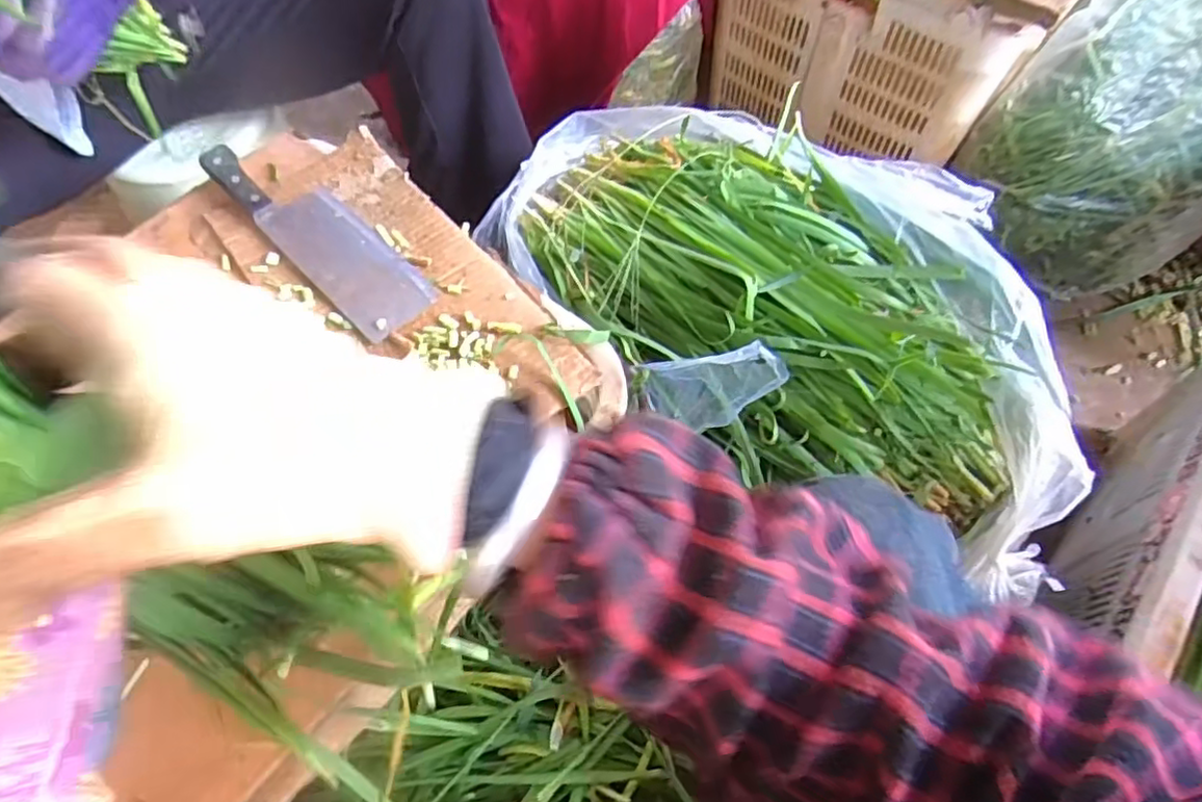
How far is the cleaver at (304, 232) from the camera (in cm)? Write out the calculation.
Opposite edges: (221, 146), (404, 328)
True size ≈ 22.3 cm
Size in the image = √((404 − 221)² + (328 − 146)²) = 258 px
Focal length ≈ 680 px
Depth = focal length × true size / size in the image = 680 × 22.3 / 258 = 58.8 cm
